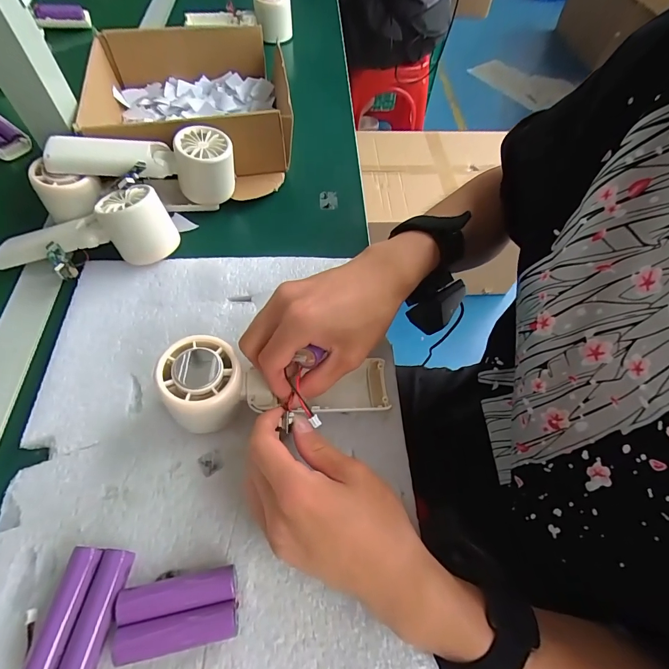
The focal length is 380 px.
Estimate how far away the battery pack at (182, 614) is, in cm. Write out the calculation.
Edge pixels: (113, 636), (237, 604)
Actual size ~ 7.5 cm
Size in the image = sqrt((237 - 113)**2 + (636 - 604)**2) = 128 px
Depth = focal length * actual size / size in the image = 380 * 7.5 / 128 = 22.3 cm
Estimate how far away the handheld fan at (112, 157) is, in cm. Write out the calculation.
Edge pixels: (44, 164), (233, 164)
Actual size ~ 19.2 cm
Size in the image = 233 - 44 = 189 px
Depth = focal length * actual size / size in the image = 380 * 19.2 / 189 = 38.6 cm
